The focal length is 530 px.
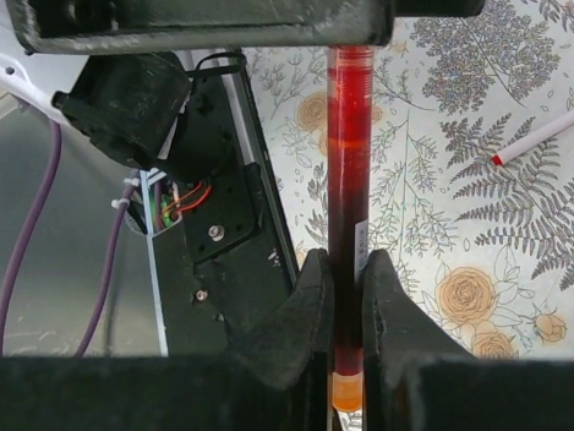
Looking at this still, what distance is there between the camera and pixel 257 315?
0.429m

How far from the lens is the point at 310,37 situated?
101mm

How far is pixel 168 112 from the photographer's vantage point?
417 millimetres

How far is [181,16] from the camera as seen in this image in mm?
116

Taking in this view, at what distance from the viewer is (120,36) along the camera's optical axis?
4.73 inches

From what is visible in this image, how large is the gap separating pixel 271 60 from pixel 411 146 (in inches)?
7.50

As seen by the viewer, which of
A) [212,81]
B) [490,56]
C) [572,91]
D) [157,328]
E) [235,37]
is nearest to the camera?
[235,37]

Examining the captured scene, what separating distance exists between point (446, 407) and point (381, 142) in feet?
1.331

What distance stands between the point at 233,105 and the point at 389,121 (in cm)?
16.7

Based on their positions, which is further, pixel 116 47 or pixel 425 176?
pixel 425 176

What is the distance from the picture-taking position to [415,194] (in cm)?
39.4

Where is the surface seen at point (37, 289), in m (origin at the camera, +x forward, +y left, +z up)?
(0.582, 0.255, -0.076)

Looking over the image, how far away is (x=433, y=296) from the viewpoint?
36.0 cm

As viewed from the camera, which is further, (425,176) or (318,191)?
(318,191)

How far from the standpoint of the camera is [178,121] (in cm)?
44.3

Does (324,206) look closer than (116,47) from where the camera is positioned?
No

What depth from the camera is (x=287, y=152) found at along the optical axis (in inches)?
18.65

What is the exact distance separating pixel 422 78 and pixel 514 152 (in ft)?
0.355

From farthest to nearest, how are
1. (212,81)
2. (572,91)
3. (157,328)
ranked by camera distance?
(212,81) > (157,328) > (572,91)

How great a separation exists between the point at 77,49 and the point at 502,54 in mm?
357

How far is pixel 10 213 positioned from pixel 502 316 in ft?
1.855

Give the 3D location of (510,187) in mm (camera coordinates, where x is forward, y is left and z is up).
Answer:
(357, -158, 19)

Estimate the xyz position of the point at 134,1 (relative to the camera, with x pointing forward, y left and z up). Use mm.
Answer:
(122, 34, 48)
